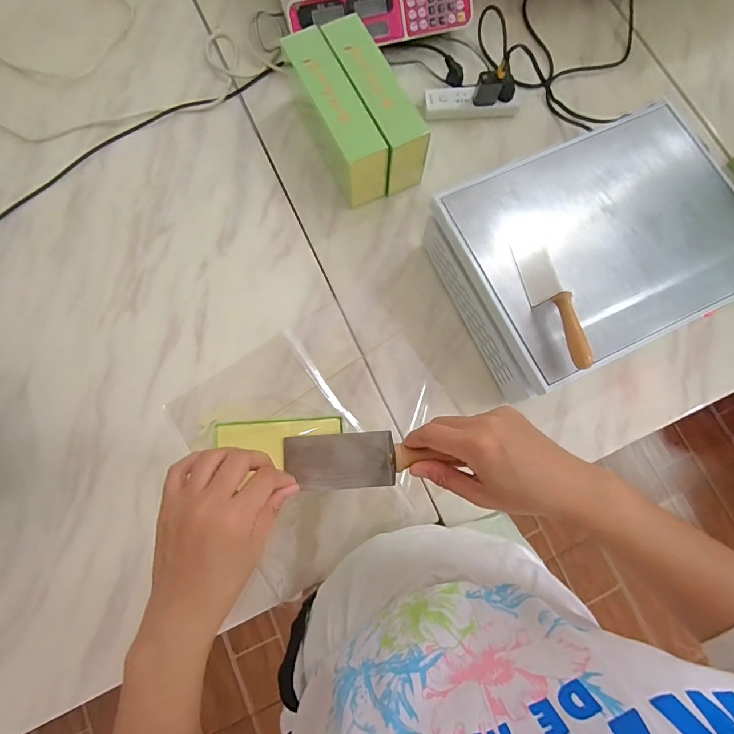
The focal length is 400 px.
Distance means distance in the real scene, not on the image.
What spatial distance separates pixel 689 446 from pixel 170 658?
165.3 centimetres

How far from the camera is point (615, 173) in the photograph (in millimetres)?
584

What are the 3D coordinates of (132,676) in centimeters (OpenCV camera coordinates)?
(-15.0, 19.7, 25.6)

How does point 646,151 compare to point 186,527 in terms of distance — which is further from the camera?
point 646,151

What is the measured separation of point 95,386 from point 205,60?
0.657 m

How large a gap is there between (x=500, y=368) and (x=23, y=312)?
0.781 meters

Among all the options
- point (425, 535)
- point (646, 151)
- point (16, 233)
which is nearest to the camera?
point (425, 535)

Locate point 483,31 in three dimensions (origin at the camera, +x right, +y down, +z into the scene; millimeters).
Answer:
(227, -653, 778)

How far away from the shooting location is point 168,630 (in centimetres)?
25.6

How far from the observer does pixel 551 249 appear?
55.7 centimetres

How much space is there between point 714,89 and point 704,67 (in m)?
0.050

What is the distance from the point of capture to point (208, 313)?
676mm

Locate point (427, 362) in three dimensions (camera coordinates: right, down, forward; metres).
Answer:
(0.099, -0.007, 0.654)

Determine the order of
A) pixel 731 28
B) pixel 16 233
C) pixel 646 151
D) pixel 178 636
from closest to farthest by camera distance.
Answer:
pixel 178 636
pixel 646 151
pixel 16 233
pixel 731 28

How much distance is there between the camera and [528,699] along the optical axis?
8.75 inches

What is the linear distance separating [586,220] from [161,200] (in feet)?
2.275

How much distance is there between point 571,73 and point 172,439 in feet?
3.339

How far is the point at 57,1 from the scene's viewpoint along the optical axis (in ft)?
2.720

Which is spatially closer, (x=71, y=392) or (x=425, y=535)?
(x=425, y=535)

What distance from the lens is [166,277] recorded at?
2.256ft

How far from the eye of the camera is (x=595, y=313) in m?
0.533

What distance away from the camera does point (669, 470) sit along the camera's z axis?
1.333 m
